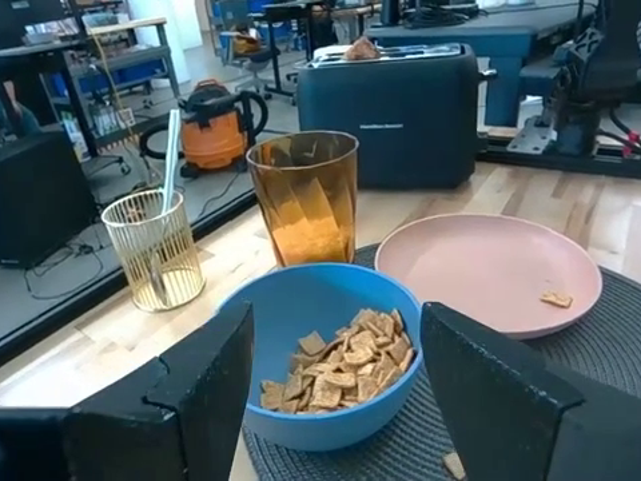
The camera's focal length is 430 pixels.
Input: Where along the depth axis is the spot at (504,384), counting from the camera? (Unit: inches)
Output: Around 2.8 inches.
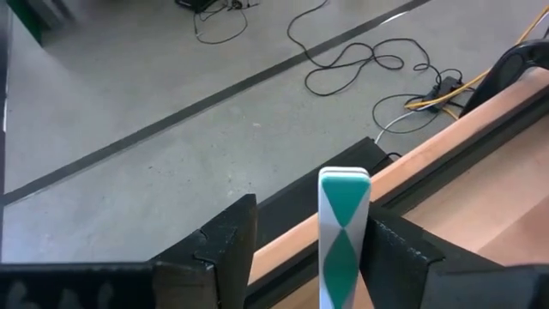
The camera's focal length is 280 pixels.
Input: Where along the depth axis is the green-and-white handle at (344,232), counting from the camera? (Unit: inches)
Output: Around 3.3 inches.
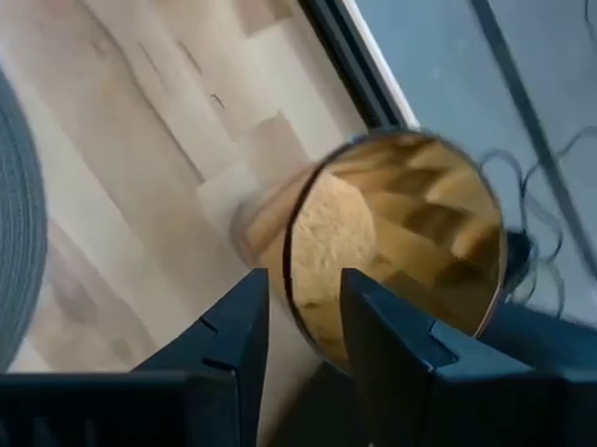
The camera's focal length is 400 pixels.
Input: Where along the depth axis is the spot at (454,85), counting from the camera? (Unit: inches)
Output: Around 55.6 inches.
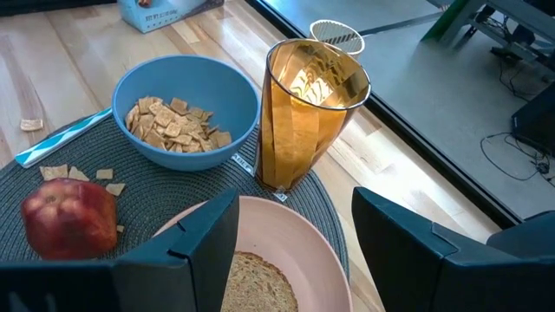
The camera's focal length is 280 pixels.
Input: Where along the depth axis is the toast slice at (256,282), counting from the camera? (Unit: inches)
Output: Around 10.7 inches.
